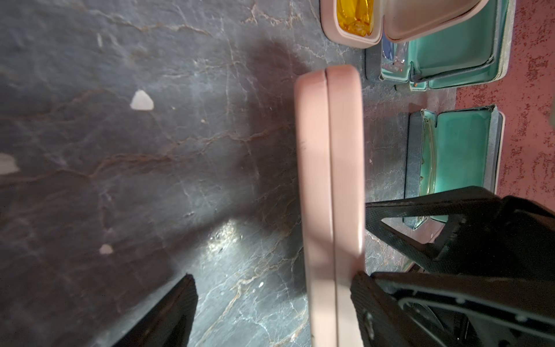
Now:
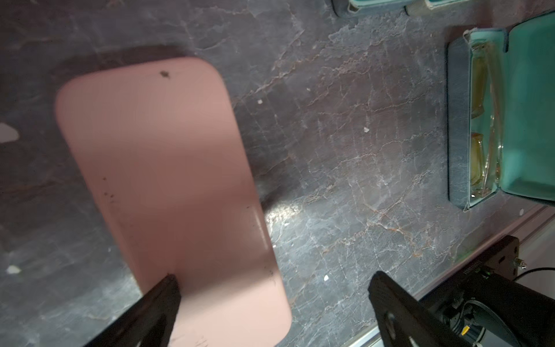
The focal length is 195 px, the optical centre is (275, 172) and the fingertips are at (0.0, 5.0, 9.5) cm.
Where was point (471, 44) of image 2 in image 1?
[423, 118]
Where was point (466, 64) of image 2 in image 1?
[420, 129]
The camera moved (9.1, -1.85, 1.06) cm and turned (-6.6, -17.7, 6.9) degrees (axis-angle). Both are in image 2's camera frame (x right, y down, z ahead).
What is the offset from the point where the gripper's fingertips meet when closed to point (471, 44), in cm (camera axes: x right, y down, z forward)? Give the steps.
Same point in image 1: (423, 118)
Lens distortion: small
With the camera's turn undone = (423, 118) rotated by (6.6, 17.7, -6.9) degrees = (553, 35)
Shift in x = 553 - 471 = 82 px
Pixels from centre = 553 - 275 = 278 px
Depth = (focal length * move right - pixels from centre * move ahead) / shift = (195 * 9.1 - 278 * 1.06) / 82 = (1774.5 - 294.68) / 82 = 1479.82 / 82 = 18.0 cm
Right of the camera ~ 18.2 cm
Down from the camera ~ -11.0 cm
Offset = (right, down, depth) - fingertips = (18.2, -11.0, 18.0) - (0.0, 5.0, 9.5) = (18.2, -16.0, 8.5) cm
Between the fingers? no
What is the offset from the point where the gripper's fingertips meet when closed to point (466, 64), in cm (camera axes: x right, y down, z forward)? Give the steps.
Same point in image 1: (420, 129)
Lens distortion: small
With the camera's turn undone = (420, 129) rotated by (6.6, 17.7, -6.9) degrees = (547, 53)
Shift in x = 547 - 466 = 81 px
Pixels from centre = 547 - 275 = 272 px
Depth = (focal length * move right - pixels from centre * move ahead) / shift = (195 * 9.1 - 272 * 1.06) / 81 = (1774.5 - 288.32) / 81 = 1486.18 / 81 = 18.3 cm
Right of the camera ~ 18.0 cm
Down from the camera ~ -9.5 cm
Offset = (right, down, depth) - fingertips = (18.0, -9.5, 18.3) - (0.0, 5.0, 9.5) = (18.0, -14.5, 8.8) cm
Between the fingers? no
